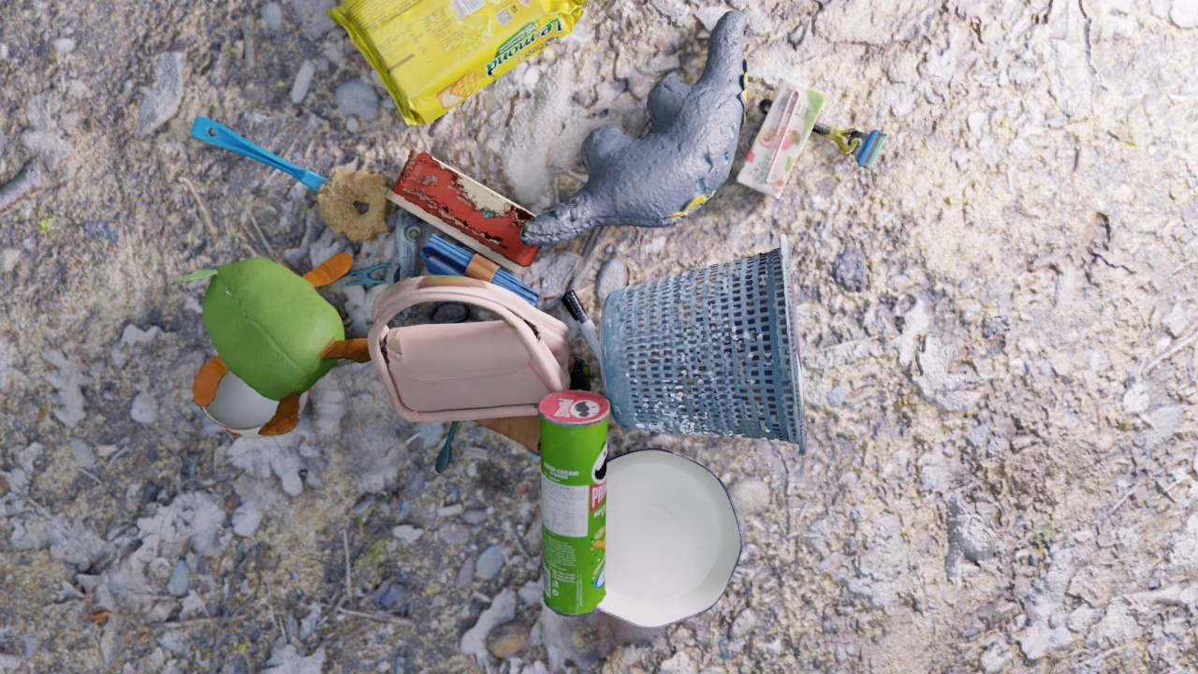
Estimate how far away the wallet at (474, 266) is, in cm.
93.8
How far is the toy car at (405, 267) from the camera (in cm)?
95.9
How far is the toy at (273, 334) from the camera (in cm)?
92.3
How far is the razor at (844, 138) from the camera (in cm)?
95.8
